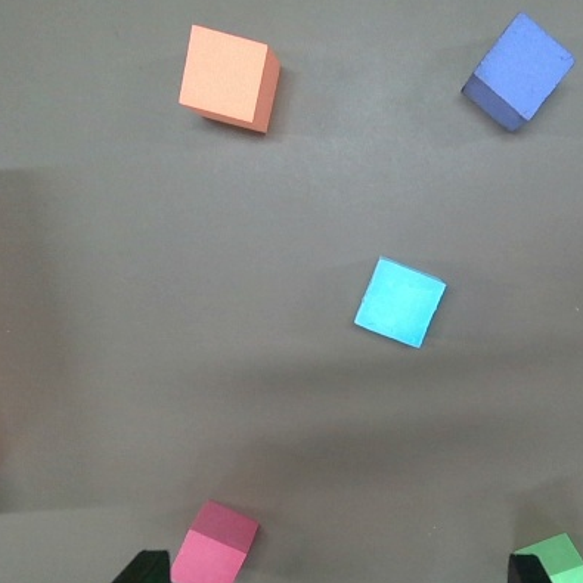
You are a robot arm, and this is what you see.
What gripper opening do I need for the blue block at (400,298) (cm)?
6.0cm

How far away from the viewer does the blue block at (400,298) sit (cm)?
48.6cm

